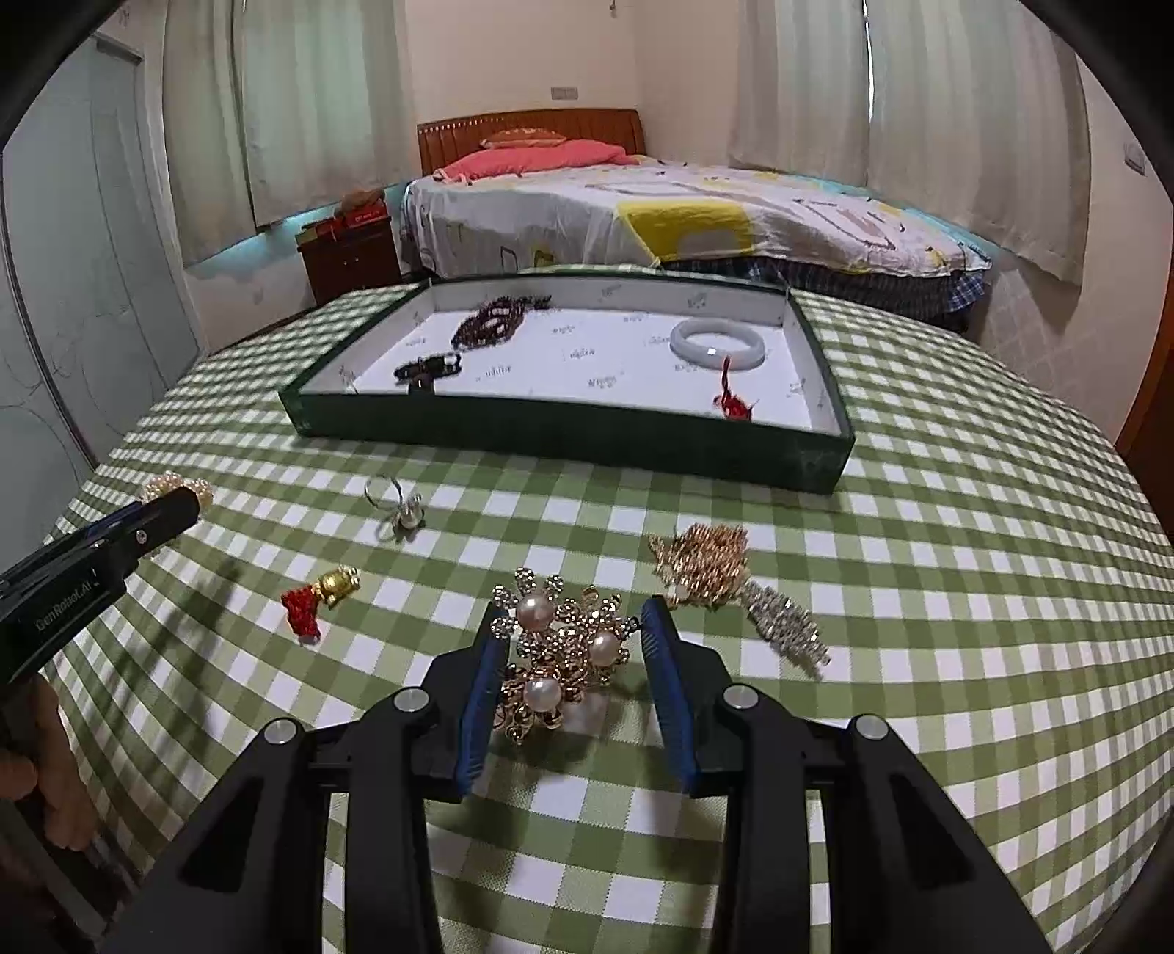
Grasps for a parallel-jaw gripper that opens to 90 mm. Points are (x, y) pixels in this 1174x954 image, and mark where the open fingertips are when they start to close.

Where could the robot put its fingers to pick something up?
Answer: [[392, 506], [434, 530]]

